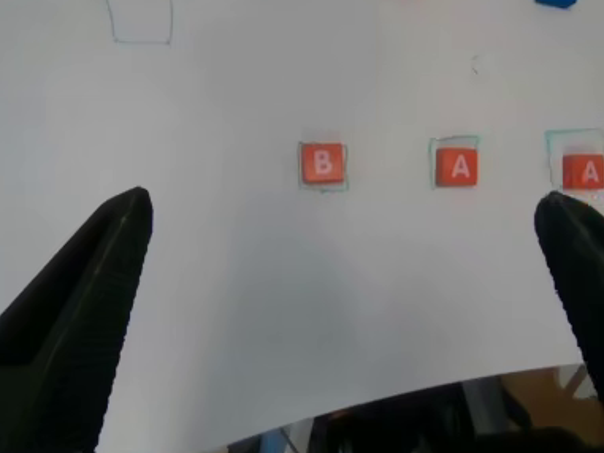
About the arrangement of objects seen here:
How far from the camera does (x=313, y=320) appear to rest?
41.2 cm

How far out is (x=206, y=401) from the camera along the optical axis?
0.400 meters

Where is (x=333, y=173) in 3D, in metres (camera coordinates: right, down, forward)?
(0.024, -0.041, 0.393)

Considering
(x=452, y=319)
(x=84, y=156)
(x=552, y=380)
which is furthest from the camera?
(x=552, y=380)

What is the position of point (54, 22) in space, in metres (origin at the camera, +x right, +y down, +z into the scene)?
(-0.179, -0.147, 0.366)

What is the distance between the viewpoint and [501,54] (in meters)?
0.429

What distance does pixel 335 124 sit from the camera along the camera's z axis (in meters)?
0.407

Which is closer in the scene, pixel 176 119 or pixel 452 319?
pixel 176 119

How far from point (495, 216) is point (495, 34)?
0.501 feet

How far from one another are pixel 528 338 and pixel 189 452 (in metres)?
0.301

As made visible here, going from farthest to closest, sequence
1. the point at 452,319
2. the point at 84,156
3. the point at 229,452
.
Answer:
the point at 452,319, the point at 229,452, the point at 84,156

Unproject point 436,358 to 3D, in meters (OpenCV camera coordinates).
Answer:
(0.114, 0.112, 0.432)

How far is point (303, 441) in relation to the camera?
0.420 metres

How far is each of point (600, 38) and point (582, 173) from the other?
0.400 ft

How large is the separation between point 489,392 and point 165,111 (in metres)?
0.366

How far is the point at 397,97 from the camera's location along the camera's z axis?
41.4 centimetres

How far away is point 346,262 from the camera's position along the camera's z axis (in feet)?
1.359

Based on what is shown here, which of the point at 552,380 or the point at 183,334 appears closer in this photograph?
the point at 183,334

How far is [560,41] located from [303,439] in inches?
15.77

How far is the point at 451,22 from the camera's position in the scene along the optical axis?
419mm

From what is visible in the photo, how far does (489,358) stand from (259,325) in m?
0.202

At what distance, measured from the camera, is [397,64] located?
1.354 ft
